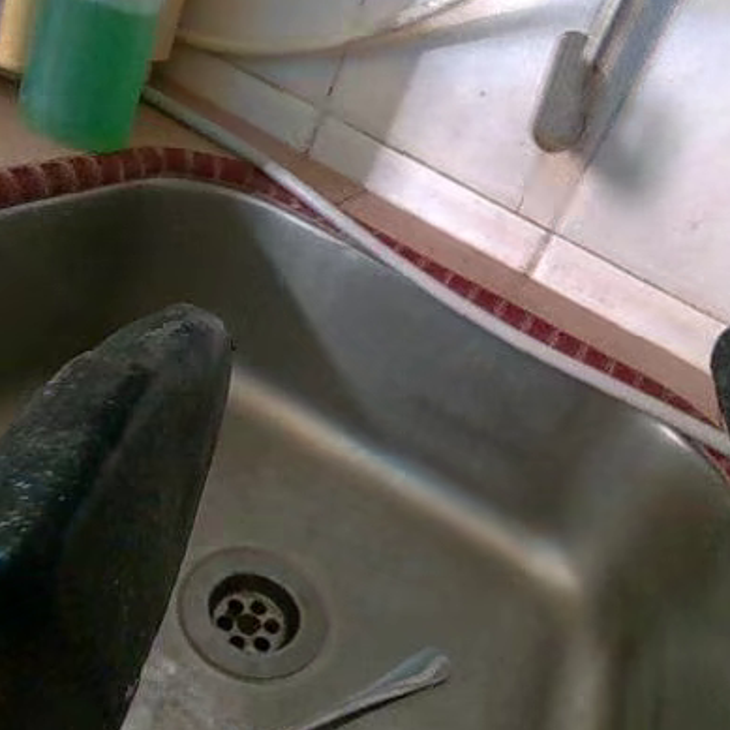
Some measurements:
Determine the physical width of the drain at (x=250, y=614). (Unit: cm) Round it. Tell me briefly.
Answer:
Somewhere near 8 centimeters.
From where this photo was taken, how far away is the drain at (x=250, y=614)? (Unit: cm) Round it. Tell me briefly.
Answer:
39 centimeters or so.
